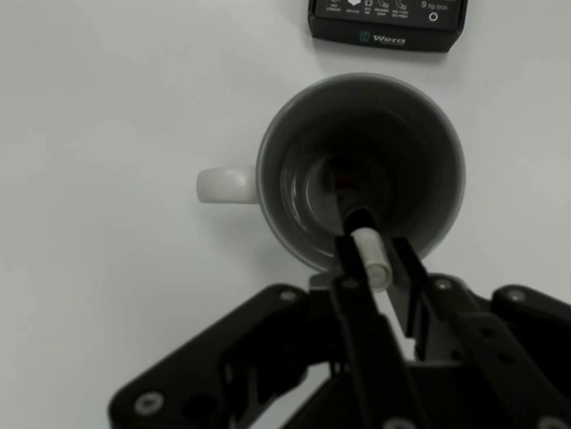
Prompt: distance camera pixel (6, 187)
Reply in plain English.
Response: Pixel (6, 187) sits about 13 inches away.

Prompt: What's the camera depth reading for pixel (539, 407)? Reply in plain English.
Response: That's 3 inches.

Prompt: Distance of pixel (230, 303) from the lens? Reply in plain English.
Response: Close to 12 inches.

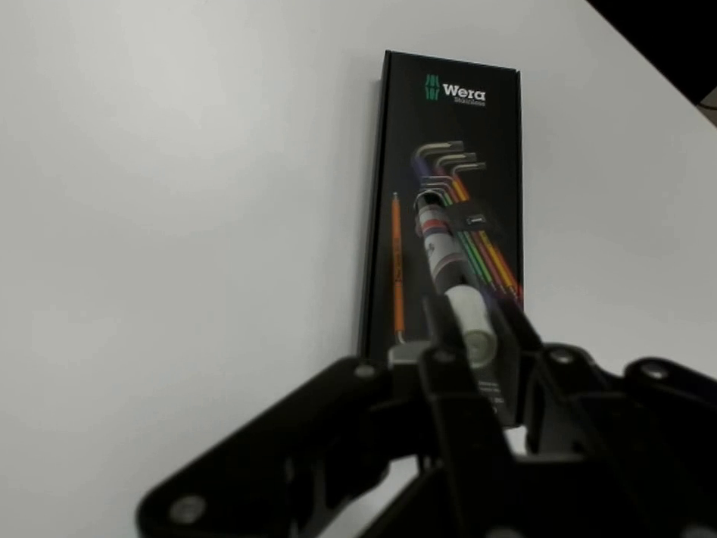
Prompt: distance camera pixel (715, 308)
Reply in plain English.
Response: Pixel (715, 308) sits about 15 inches away.

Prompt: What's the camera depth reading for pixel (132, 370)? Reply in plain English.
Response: That's 13 inches.

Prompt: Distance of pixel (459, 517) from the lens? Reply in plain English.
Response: Close to 3 inches.

